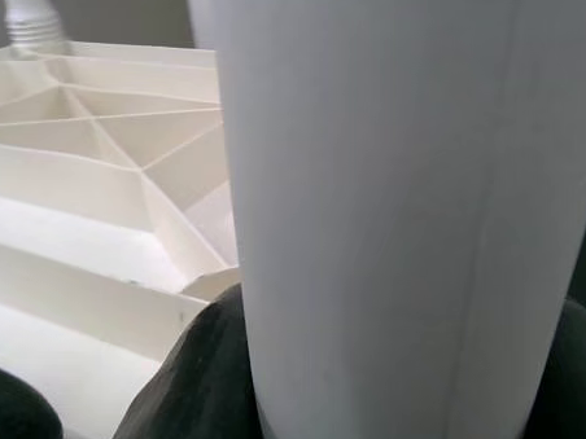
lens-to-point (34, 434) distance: 9.6 cm
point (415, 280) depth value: 4.9 cm
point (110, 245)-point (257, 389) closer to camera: Point (257, 389)
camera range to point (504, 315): 5.0 cm
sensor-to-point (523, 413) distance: 5.7 cm
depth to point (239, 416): 5.8 cm
